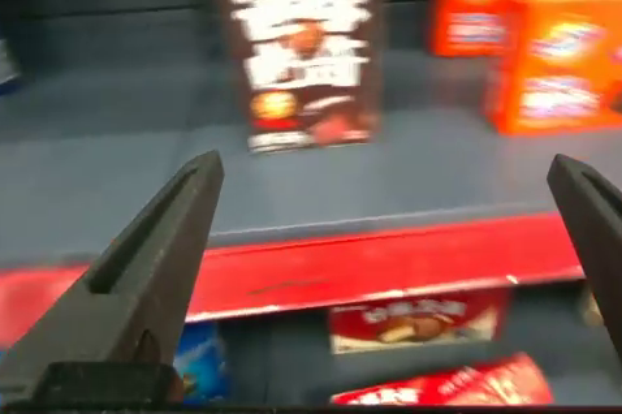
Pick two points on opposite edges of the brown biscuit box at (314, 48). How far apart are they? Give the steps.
Actual span ≈ 10.0 cm
Edges: (233, 48), (379, 48)
Span in pixels = 379 − 233 = 146 px
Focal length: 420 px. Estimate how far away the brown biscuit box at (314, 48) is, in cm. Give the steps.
Depth = focal length × actual span ÷ span in pixels = 420 × 10.0 ÷ 146 = 28.8 cm
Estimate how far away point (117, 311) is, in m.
0.071
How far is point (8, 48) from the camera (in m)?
0.447
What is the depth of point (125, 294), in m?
0.074
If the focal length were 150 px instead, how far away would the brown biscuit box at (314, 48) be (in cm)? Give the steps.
Depth = focal length × actual span ÷ span in pixels = 150 × 10.0 ÷ 146 = 10.3 cm
